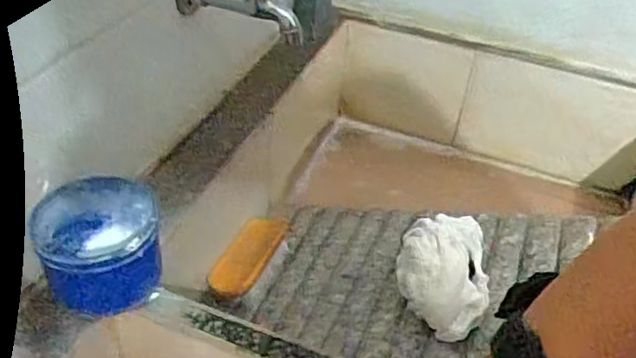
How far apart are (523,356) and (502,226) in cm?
41.2

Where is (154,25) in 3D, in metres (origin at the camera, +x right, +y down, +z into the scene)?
(-0.160, -0.150, 0.619)

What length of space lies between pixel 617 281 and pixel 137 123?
486 mm

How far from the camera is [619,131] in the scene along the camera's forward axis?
94.6 cm

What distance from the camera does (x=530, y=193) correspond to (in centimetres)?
100.8

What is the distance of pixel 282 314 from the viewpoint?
69.3 centimetres

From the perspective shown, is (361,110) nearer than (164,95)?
No

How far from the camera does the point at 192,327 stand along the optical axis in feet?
1.740

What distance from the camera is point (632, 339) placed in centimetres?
32.7

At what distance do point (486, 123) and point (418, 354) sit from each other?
501mm

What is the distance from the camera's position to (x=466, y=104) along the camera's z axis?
999 millimetres

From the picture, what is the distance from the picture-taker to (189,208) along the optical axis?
0.721m

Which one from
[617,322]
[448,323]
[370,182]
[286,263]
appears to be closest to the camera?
[617,322]

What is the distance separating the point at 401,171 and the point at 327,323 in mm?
395

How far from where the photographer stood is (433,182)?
3.290 feet

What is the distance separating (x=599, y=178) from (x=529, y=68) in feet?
0.749

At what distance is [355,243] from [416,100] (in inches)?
13.26

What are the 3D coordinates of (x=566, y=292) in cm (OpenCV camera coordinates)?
(13.2, 6.0, 33.8)

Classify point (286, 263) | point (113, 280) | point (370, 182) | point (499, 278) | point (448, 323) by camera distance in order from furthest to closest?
point (370, 182)
point (286, 263)
point (499, 278)
point (448, 323)
point (113, 280)

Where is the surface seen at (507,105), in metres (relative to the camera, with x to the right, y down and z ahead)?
(0.291, -0.113, 0.974)

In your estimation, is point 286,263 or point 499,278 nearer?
point 499,278

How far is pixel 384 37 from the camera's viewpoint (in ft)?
3.126

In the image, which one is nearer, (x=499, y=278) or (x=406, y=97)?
(x=499, y=278)
